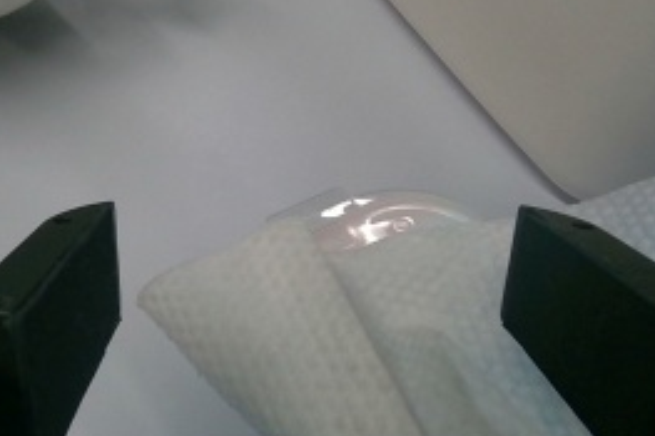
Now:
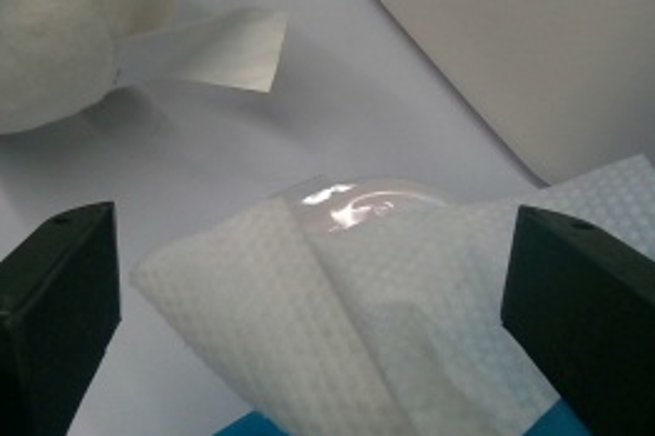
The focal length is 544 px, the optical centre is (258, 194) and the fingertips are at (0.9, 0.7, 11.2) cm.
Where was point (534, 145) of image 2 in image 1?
[555, 155]
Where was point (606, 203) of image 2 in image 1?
[643, 222]
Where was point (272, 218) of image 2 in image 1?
[290, 238]
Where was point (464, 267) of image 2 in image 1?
[491, 289]
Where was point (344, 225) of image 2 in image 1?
[363, 242]
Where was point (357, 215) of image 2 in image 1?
[376, 231]
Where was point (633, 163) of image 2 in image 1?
out of view
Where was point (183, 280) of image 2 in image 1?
[195, 305]
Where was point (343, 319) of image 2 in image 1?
[370, 353]
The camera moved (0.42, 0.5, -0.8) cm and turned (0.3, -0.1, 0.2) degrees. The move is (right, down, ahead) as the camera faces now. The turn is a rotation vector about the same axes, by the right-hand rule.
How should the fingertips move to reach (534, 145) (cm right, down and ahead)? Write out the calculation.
In image 1: (555, 155)
Lens distortion: small
Without the rotation = (555, 155) rotated by (-0.3, 0.1, -0.2) degrees = (556, 157)
Shift in x = 556 - 534 = 22 px
Pixels from centre = 556 - 258 = 298 px
Depth = (focal length × move right - pixels from centre × move ahead) / shift = (544 × 0.42 - 298 × (-0.8)) / 22 = (228.48 - (-238.4)) / 22 = 466.88 / 22 = 21.2 cm
Right of the camera = (x - centre x) × depth / focal length = (534 - 258) × 21.2 / 544 = 10.8 cm
Down from the camera = (y - centre y) × depth / focal length = (145 - 194) × 21.2 / 544 = -1.9 cm
Offset = (right, down, depth) - fingertips = (10.8, -1.9, 21.2) - (0.9, 0.7, 11.2) = (9.9, -2.6, 10.0) cm
Would the fingertips close on that exact spot? no
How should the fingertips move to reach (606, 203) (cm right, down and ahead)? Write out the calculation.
In image 1: (643, 222)
Lens distortion: small
Without the rotation = (643, 222) rotated by (-0.3, 0.1, -0.2) degrees = (645, 224)
Shift in x = 645 - 606 = 39 px
Pixels from centre = 645 - 258 = 387 px
Depth = (focal length × move right - pixels from centre × move ahead) / shift = (544 × 0.42 - 387 × (-0.8)) / 39 = (228.48 - (-309.6)) / 39 = 538.08 / 39 = 13.8 cm
Right of the camera = (x - centre x) × depth / focal length = (606 - 258) × 13.8 / 544 = 8.8 cm
Down from the camera = (y - centre y) × depth / focal length = (203 - 194) × 13.8 / 544 = 0.2 cm
Offset = (right, down, depth) - fingertips = (8.8, 0.2, 13.8) - (0.9, 0.7, 11.2) = (7.9, -0.5, 2.6) cm
Would the fingertips close on that exact spot? no
